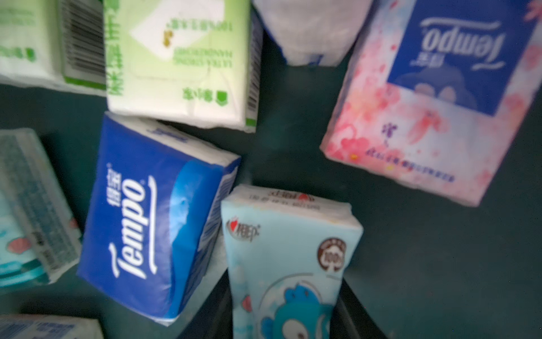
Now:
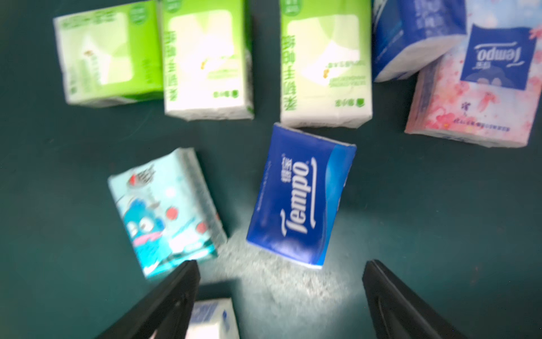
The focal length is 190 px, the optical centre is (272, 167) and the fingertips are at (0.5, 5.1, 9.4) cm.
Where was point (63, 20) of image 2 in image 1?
out of view
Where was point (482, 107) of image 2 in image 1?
[415, 136]
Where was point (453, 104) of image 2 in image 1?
[369, 122]
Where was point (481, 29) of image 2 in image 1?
out of view
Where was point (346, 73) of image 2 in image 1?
[201, 41]
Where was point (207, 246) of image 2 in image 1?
[31, 269]
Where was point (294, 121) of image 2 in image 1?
[125, 113]
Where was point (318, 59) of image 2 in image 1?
[157, 10]
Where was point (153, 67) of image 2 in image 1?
out of view
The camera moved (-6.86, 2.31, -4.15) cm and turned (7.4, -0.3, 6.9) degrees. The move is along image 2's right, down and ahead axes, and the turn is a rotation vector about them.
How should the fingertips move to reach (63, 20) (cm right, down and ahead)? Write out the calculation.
Same point in image 1: out of view, so can't triangulate
Depth ≈ 12.4 cm
Right of the camera ≈ -13.7 cm
Down from the camera ≈ -8.9 cm
Offset = (right, down, depth) - fingertips = (-13.7, -8.9, 12.4) - (0.5, 5.1, 9.4) = (-14.2, -14.0, 3.0) cm
Between the fingers? no
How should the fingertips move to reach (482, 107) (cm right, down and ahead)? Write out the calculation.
Same point in image 1: (415, 136)
Lens distortion: small
Without the rotation = (415, 136) rotated by (-7.4, 0.3, -6.9) degrees = (411, 144)
Disparity in x = 411 - 482 = -71 px
Pixels from centre = 411 - 272 = 139 px
Depth = (focal length × move right - pixels from centre × move ahead) / disparity = (190 × (-6.86) - 139 × (-4.15)) / (-71) = (-1303.4 - (-576.85)) / (-71) = -726.55 / (-71) = 10.2 cm
Right of the camera ≈ 11.3 cm
Down from the camera ≈ -3.0 cm
Offset = (right, down, depth) - fingertips = (11.3, -3.0, 10.2) - (0.5, 5.1, 9.4) = (10.8, -8.1, 0.8) cm
Between the fingers? no
